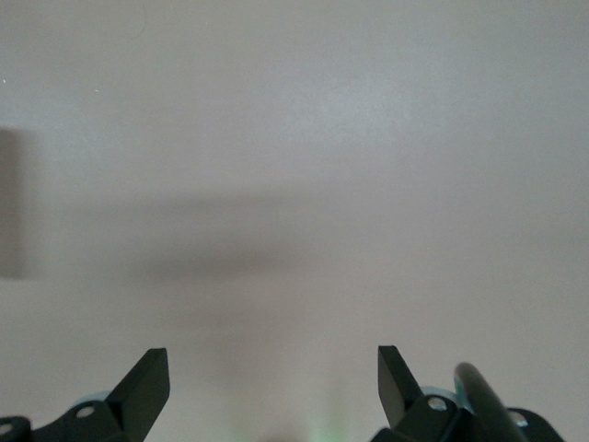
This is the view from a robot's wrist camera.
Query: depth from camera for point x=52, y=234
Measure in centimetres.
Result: 59.3
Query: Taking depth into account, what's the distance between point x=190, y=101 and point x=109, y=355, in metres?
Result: 0.467
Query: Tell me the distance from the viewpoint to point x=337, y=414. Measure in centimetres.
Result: 65.2
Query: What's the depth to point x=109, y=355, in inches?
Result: 25.0
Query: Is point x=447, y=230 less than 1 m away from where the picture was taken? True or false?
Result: true
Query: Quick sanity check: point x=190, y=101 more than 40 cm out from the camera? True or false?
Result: true
